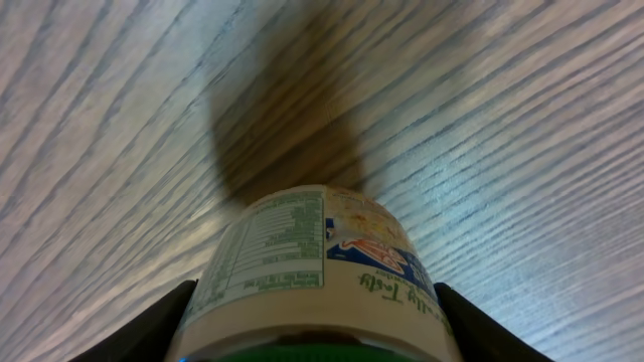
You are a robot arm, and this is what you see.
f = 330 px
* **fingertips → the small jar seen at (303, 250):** 3.0cm
